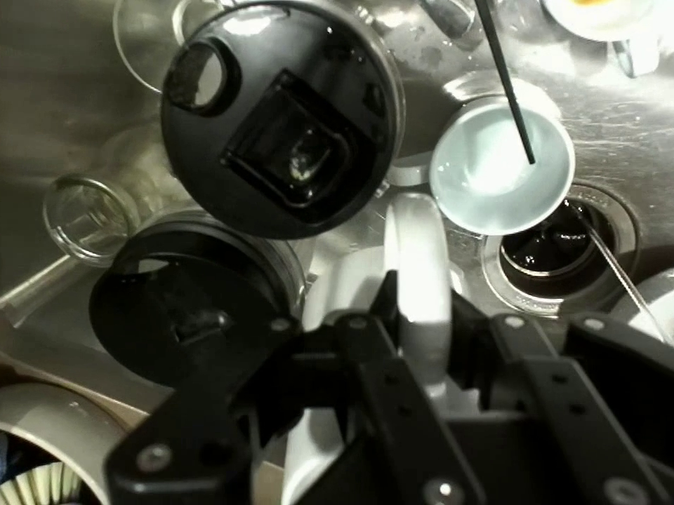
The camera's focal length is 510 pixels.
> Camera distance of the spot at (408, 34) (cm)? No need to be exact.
The depth is 37 cm.
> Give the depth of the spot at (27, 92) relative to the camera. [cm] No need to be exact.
Looks like 28 cm.
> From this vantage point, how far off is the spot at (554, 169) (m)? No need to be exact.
I'd say 0.34 m.
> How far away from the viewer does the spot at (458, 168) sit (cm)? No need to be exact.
Around 38 cm.
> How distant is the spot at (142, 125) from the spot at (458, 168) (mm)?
Best guess: 227 mm.
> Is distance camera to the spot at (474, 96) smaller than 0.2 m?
No
